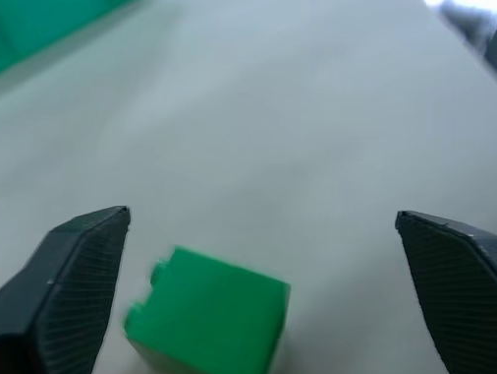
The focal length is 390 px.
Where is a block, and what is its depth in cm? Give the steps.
Pixel: (208, 325)
Endpoints: (142, 302), (275, 349)
Size in the image = √((275 − 142)² + (349 − 302)²) = 141 px
True size ≈ 4.0 cm
Depth = focal length × true size ÷ size in the image = 390 × 4.0 ÷ 141 = 11.1 cm
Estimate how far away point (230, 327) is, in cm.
10.6
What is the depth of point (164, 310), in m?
0.110
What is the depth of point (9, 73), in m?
0.265
